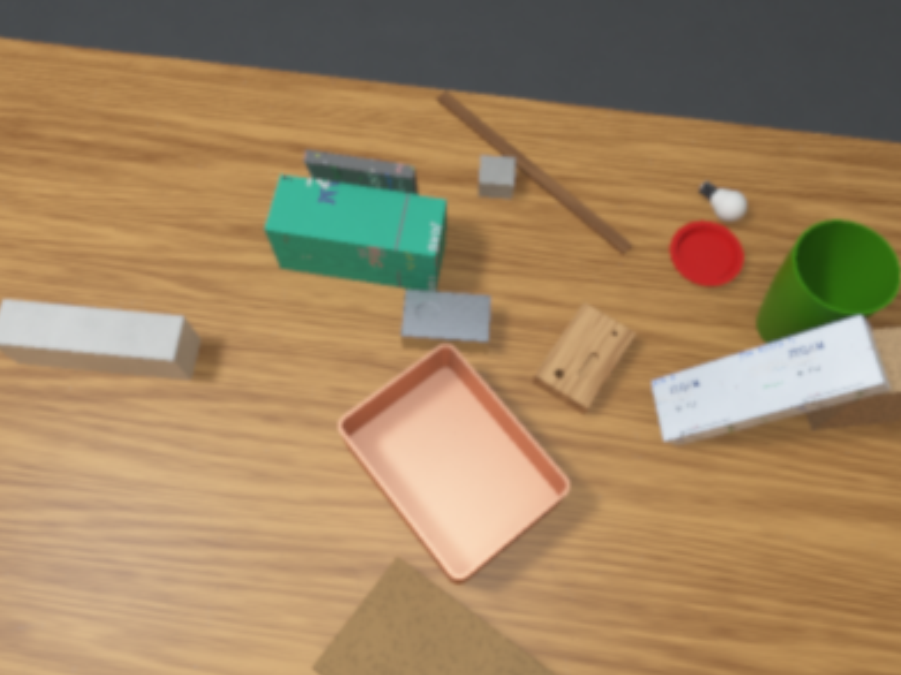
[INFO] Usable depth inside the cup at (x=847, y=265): 8.4 cm
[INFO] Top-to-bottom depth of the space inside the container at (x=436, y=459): 4.0 cm
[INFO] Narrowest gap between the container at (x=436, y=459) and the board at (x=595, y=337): 3.7 cm
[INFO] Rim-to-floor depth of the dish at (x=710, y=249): 0.6 cm
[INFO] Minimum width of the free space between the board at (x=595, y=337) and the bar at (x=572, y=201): 5.8 cm
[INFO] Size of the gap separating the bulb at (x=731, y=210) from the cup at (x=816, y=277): 6.2 cm
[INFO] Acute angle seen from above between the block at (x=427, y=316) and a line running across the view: 4 degrees
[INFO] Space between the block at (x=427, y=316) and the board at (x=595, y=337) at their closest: 3.8 cm
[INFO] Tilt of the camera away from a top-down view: 23 degrees
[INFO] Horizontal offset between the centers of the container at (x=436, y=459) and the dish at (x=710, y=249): 24.9 cm
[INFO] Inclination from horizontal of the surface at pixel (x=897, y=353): 0 degrees
